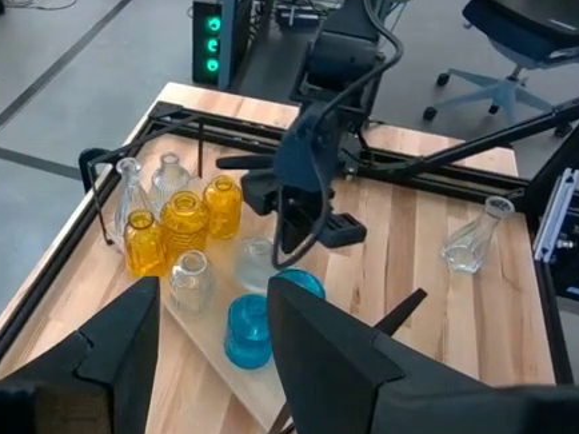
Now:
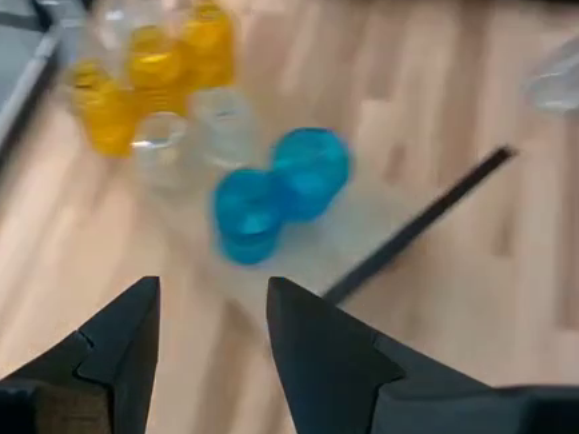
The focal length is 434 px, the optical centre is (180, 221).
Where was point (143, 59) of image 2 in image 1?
[178, 212]
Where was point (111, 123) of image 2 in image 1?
[151, 255]
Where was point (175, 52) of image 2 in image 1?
[201, 210]
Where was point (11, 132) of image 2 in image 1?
[59, 255]
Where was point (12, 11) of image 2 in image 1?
[28, 153]
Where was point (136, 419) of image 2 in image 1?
on the gripper
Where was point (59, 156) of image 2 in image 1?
[97, 277]
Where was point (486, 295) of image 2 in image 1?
hidden
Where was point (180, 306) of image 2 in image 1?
[192, 404]
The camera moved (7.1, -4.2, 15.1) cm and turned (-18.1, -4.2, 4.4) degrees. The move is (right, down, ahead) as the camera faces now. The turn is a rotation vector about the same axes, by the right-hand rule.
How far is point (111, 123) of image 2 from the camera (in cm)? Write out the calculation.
In image 1: (151, 255)
Lens distortion: small
With the camera's turn undone = (151, 255) rotated by (18.1, 4.2, -4.4) degrees = (180, 117)
Shift in x = 180 - 111 = 69 px
Pixels from centre = 180 - 180 = 0 px
Depth = (focal length · move right - pixels from centre · move ahead) / shift = (434 · 7.1 - 0 · 15.1) / 69 = (3081.4 - 0) / 69 = 3081.4 / 69 = 44.7 cm
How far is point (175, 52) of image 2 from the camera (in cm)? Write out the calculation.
In image 1: (201, 210)
Lens distortion: small
With the camera's turn undone = (201, 210) rotated by (18.1, 4.2, -4.4) degrees = (229, 63)
Shift in x = 229 - 175 = 54 px
Pixels from centre = 229 - 180 = 49 px
Depth = (focal length · move right - pixels from centre · move ahead) / shift = (434 · 7.1 - 49 · 15.1) / 54 = (3081.4 - 739.9) / 54 = 2341.5 / 54 = 43.4 cm
